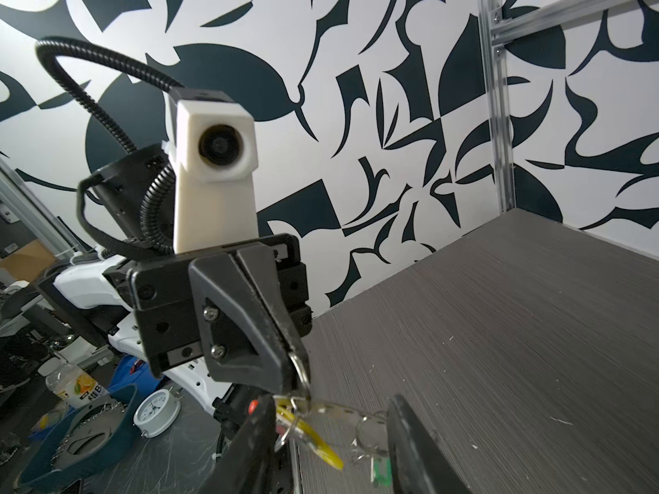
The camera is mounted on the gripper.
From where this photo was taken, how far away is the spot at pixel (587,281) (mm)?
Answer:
About 504 mm.
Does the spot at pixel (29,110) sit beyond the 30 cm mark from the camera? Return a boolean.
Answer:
True
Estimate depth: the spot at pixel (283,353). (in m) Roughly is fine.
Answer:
That's 0.11 m.
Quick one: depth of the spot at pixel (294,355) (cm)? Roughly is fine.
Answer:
It's about 11 cm away.
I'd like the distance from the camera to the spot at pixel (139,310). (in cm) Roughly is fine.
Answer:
The depth is 14 cm.
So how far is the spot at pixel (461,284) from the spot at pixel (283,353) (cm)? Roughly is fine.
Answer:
They're about 61 cm apart.
